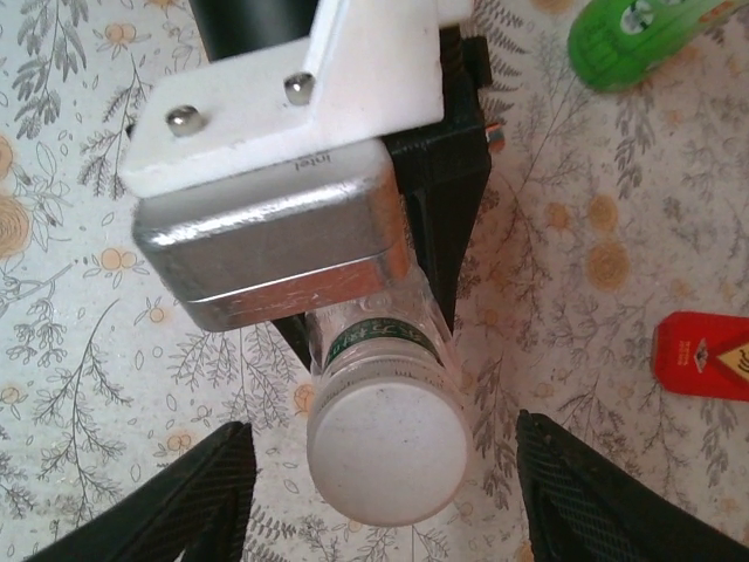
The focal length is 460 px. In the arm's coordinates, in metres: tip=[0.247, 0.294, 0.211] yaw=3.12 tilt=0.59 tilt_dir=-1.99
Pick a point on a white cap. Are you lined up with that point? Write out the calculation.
White cap: pixel (389, 444)
Where the gripper would land: (380, 432)
Error right in the picture ≈ 0.002 m
Error up in the picture ≈ -0.003 m
Picture right, in the arm's axes = (cos(yaw), sin(yaw)) = (cos(3.12), sin(3.12)) = (-1.000, 0.022)
Picture up, in the arm's axes = (-sin(yaw), cos(yaw)) = (-0.022, -1.000)
Move = error right × picture right + error up × picture up = 0.002 × (-1.000, 0.022) + (-0.003) × (-0.022, -1.000) = (-0.002, 0.003) m
Target = tip + move = (0.247, 0.294) + (-0.002, 0.003) = (0.245, 0.297) m
Distance to move = √((-0.002)² + 0.003²) = 0.004 m
Lined up (within 0.02 m)? 0.004 < 0.02, so yes
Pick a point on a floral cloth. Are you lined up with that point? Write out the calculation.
Floral cloth: pixel (612, 227)
Where the gripper would land: (380, 432)
Error right in the picture ≈ 0.232 m
Error up in the picture ≈ 0.090 m
Picture right, in the arm's axes = (cos(yaw), sin(yaw)) = (cos(3.12), sin(3.12)) = (-1.000, 0.022)
Picture up, in the arm's axes = (-sin(yaw), cos(yaw)) = (-0.022, -1.000)
Move = error right × picture right + error up × picture up = 0.232 × (-1.000, 0.022) + 0.090 × (-0.022, -1.000) = (-0.234, -0.085) m
Target = tip + move = (0.247, 0.294) + (-0.234, -0.085) = (0.013, 0.209) m
Distance to move = √((-0.234)² + (-0.085)²) = 0.249 m
Lined up (within 0.02 m)? 0.249 ≥ 0.02, so no
